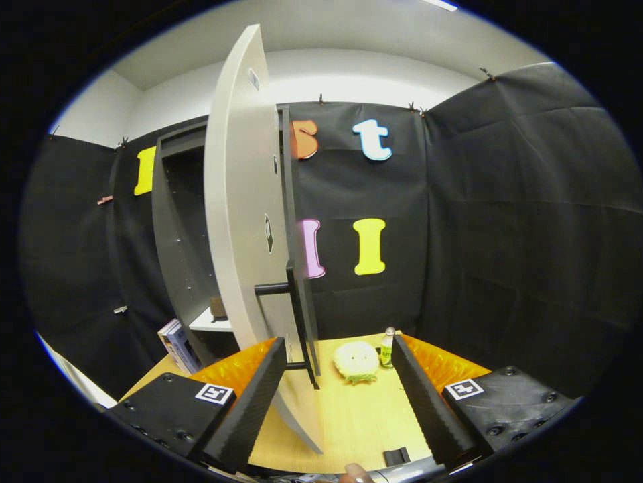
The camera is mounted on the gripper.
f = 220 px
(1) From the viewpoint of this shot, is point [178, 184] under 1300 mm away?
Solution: yes
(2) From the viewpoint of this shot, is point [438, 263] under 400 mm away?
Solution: no
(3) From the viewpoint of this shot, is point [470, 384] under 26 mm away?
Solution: no
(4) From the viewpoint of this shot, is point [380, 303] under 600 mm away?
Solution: no
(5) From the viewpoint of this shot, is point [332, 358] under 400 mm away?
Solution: no
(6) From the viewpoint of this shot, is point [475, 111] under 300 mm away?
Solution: no
